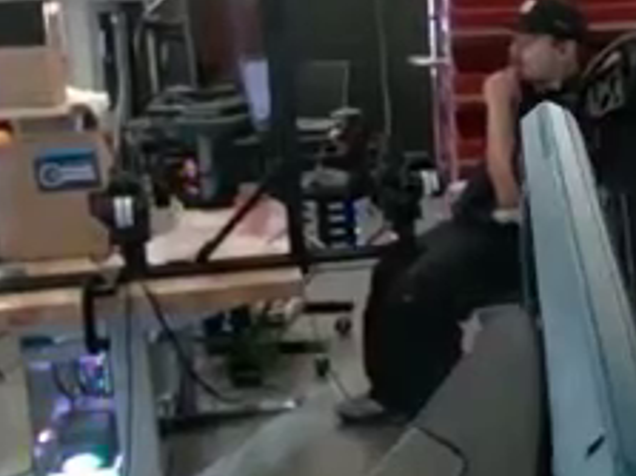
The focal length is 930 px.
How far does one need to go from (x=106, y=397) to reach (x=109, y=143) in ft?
2.204

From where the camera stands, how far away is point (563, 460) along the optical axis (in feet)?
0.233

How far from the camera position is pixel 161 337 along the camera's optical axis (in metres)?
2.181

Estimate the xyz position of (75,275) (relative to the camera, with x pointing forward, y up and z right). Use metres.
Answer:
(2.150, -0.078, -0.517)

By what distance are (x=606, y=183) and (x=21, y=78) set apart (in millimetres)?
3589

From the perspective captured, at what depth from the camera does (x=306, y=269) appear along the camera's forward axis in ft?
6.865

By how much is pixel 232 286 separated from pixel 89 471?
32.91 inches

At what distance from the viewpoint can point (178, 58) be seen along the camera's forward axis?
11.375ft

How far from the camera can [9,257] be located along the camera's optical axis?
235.5 cm

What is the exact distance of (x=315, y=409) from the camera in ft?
10.103

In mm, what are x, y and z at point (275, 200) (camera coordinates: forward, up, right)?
(2552, 102, -105)

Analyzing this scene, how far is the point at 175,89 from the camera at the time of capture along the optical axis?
3394 millimetres

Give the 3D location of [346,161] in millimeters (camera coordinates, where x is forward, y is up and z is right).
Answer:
(2747, 229, 92)

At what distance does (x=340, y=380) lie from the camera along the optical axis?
10.752ft

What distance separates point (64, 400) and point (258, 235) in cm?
75.3

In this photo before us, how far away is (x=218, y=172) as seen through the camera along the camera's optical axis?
3145 millimetres
